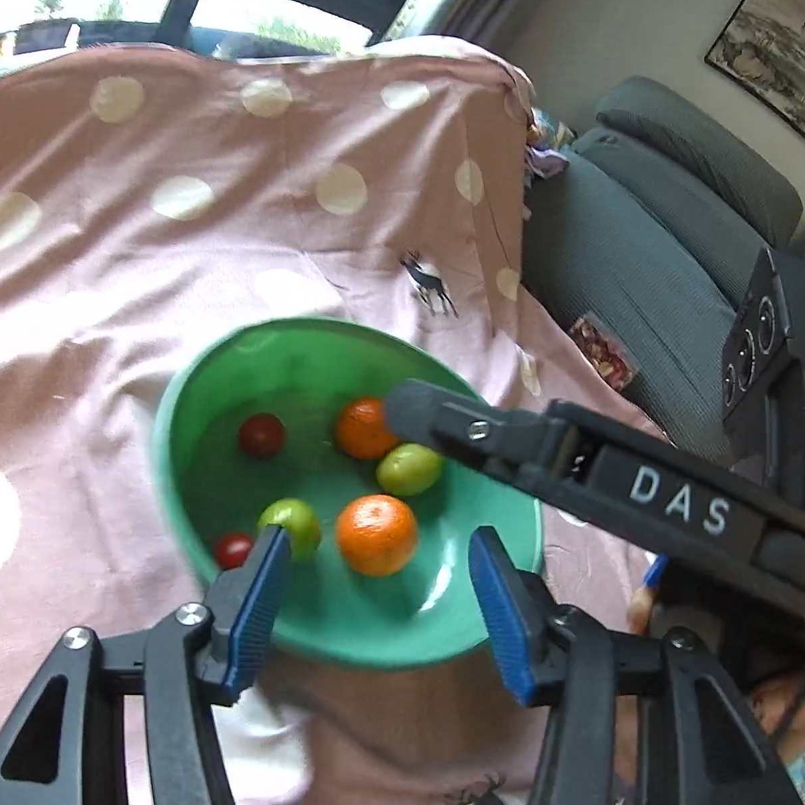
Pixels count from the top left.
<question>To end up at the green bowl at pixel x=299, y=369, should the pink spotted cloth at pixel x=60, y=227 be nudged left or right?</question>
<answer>Right</answer>
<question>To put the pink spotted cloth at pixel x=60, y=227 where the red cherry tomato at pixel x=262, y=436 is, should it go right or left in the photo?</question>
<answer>Right</answer>
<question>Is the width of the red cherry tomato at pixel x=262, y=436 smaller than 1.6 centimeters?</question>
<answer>No</answer>
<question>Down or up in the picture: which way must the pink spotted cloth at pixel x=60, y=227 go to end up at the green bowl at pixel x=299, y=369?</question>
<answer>Down</answer>
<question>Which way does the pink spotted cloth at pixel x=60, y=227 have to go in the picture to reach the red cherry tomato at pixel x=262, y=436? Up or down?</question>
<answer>Down</answer>
